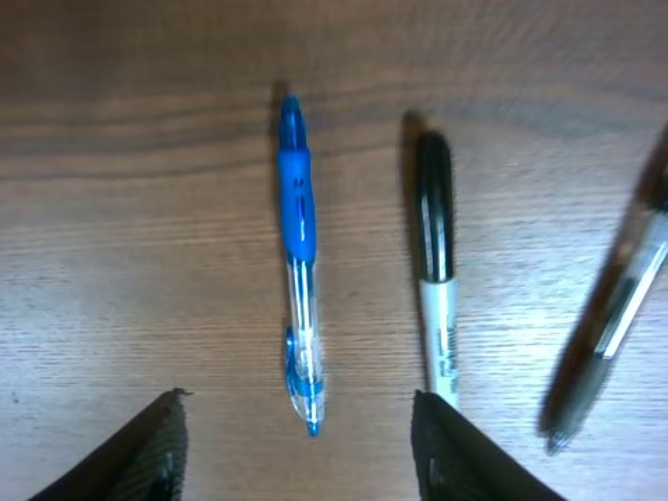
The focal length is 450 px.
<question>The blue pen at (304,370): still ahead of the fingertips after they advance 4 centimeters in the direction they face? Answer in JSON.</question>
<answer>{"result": true}</answer>
